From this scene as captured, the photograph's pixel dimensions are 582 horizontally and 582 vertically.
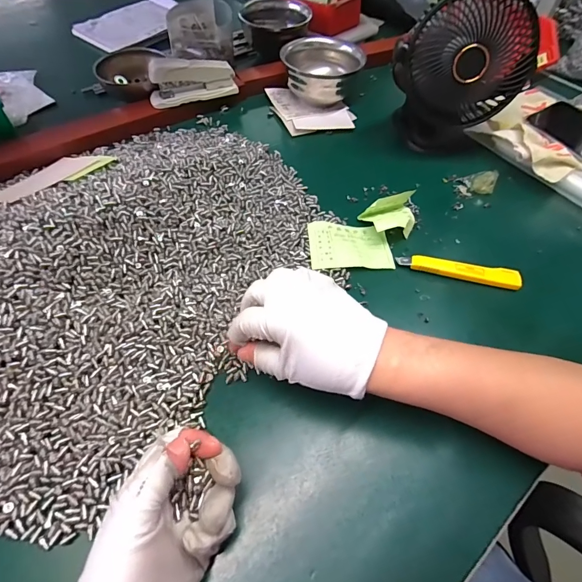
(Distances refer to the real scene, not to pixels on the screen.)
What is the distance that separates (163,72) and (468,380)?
52.5cm

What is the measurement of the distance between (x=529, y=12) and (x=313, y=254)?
0.347 meters

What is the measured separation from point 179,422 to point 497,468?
252 millimetres

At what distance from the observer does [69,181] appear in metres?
0.416

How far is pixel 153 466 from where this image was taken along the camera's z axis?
220 millimetres

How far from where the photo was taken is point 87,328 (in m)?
0.326

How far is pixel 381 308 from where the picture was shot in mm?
379

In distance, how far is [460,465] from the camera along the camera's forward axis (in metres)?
0.290

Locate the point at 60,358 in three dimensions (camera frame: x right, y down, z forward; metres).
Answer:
(-0.191, 0.055, 0.317)

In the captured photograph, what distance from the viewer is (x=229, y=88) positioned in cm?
54.9

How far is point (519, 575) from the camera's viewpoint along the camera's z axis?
0.418 meters

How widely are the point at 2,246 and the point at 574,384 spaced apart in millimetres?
485

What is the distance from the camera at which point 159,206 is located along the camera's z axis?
15.97 inches

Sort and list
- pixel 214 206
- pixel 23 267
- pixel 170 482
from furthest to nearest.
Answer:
1. pixel 214 206
2. pixel 23 267
3. pixel 170 482

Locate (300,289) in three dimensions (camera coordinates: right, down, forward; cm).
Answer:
(0.8, -0.2, 28.7)

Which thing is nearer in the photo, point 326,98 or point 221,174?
point 221,174

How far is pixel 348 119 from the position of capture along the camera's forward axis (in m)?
0.549

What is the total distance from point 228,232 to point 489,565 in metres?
0.461

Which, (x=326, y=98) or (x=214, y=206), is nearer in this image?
(x=214, y=206)

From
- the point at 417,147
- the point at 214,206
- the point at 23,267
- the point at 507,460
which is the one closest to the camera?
the point at 507,460

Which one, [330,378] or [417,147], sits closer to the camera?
[330,378]

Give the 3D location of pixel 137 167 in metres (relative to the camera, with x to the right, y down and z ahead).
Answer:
(-0.178, -0.145, 0.431)

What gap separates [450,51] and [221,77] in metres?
0.309
